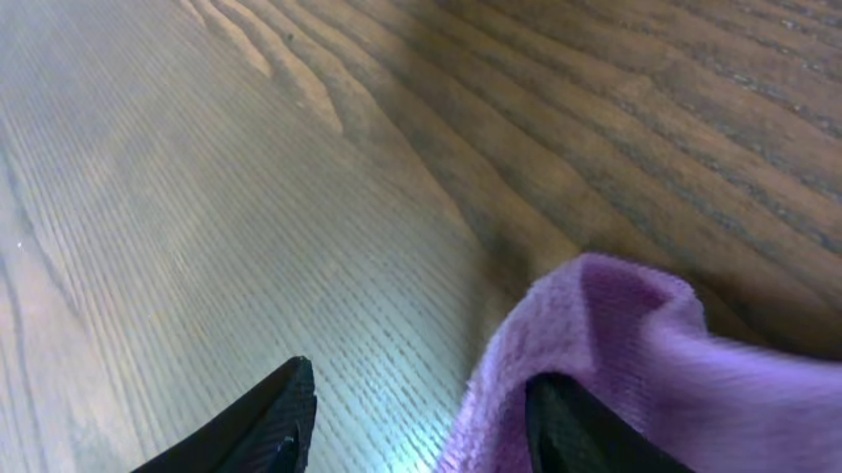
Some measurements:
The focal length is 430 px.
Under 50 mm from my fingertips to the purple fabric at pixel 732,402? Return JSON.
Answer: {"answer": false}
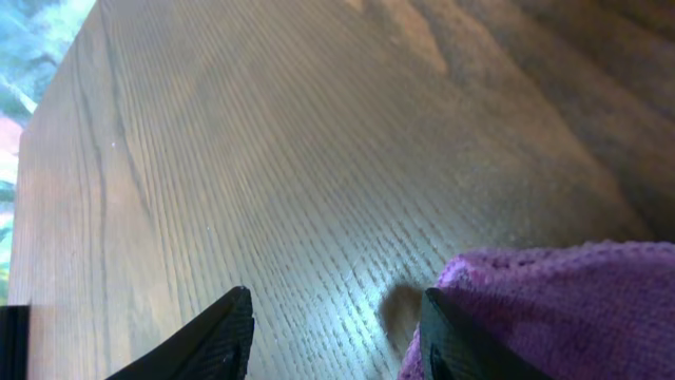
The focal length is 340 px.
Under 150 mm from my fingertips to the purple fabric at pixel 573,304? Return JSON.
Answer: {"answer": true}
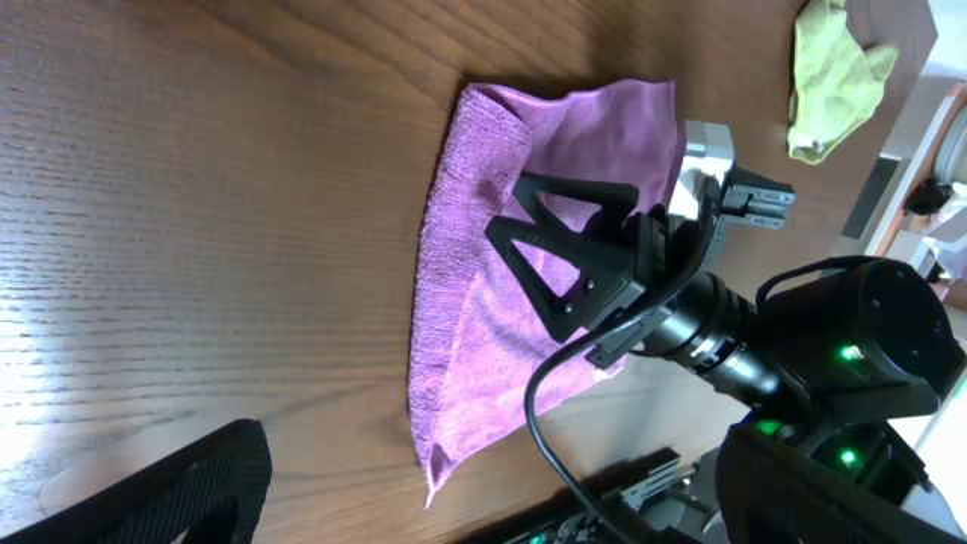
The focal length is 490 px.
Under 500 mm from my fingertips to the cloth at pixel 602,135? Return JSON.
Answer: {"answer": true}
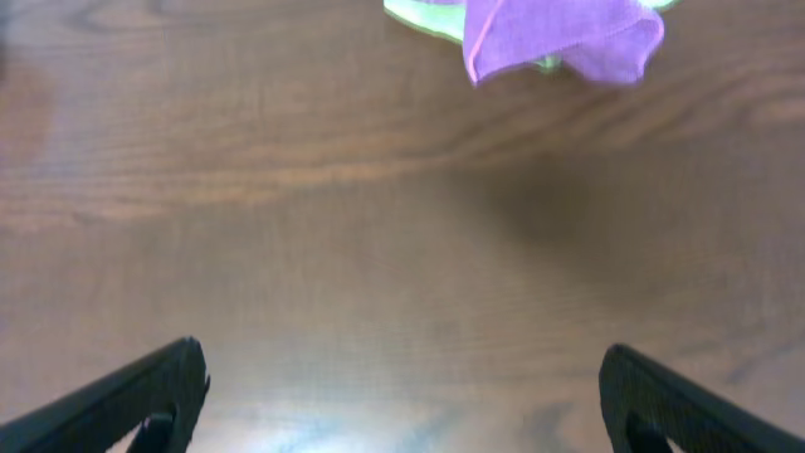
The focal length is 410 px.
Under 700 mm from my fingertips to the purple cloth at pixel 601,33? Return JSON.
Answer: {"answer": true}
